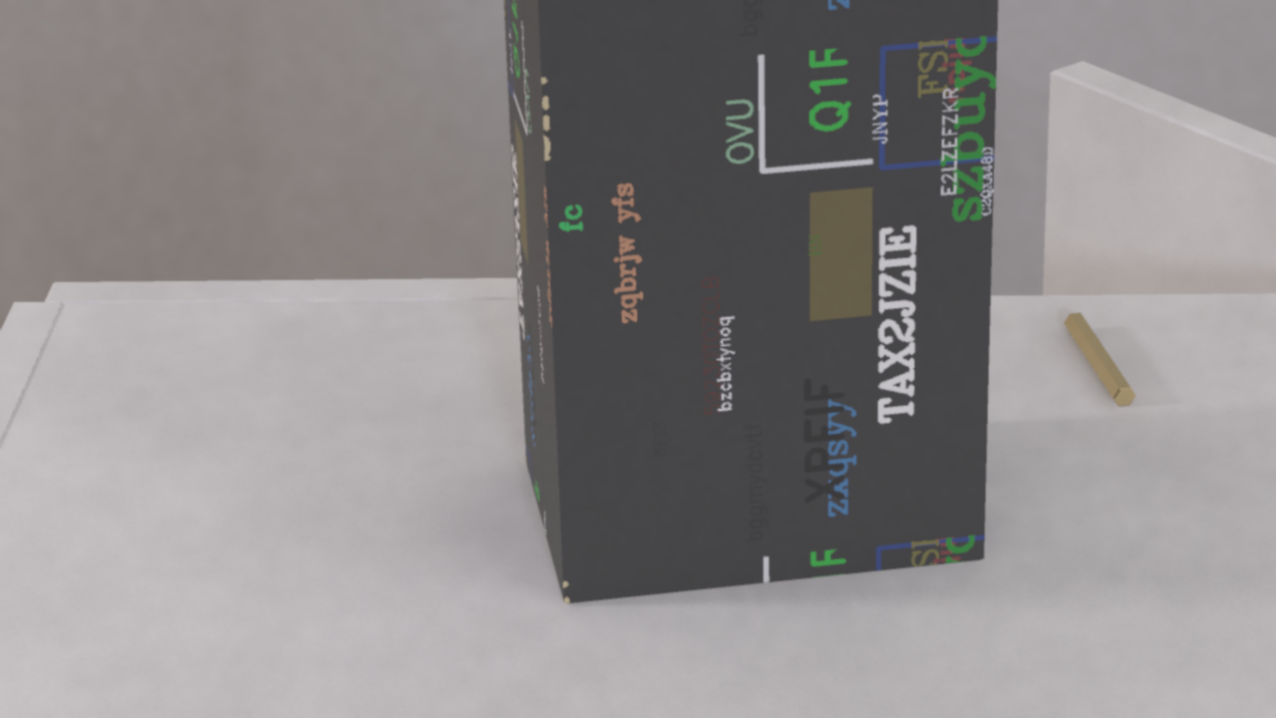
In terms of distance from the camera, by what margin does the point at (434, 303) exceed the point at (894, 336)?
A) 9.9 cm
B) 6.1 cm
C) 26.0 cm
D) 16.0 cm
D

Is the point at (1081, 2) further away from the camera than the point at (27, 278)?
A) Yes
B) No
B

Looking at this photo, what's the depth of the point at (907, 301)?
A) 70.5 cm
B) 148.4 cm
A

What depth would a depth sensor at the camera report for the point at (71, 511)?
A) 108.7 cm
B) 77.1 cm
B

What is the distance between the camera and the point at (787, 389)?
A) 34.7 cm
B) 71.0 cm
B

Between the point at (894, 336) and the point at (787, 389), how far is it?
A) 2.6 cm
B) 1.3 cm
A

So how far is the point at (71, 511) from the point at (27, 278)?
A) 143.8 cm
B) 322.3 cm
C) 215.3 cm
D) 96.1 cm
B

